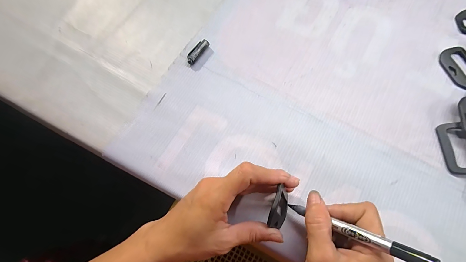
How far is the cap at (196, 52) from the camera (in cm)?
32.5
